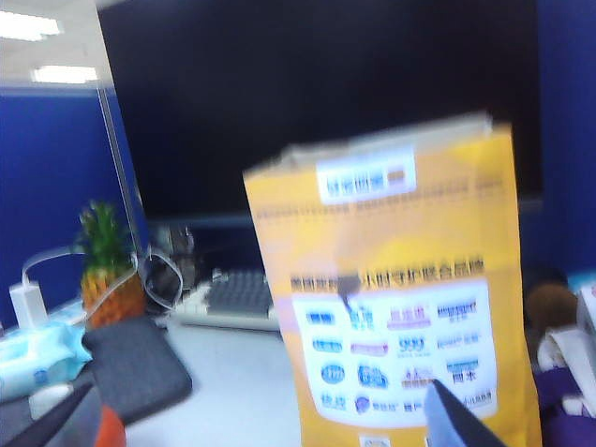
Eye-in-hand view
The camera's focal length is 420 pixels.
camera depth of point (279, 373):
563 millimetres
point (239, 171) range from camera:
665 millimetres
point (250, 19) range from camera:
585 millimetres
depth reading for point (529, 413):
274 millimetres
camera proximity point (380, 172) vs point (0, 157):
Point (380, 172)
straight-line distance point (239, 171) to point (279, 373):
303 millimetres
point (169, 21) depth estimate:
638 millimetres
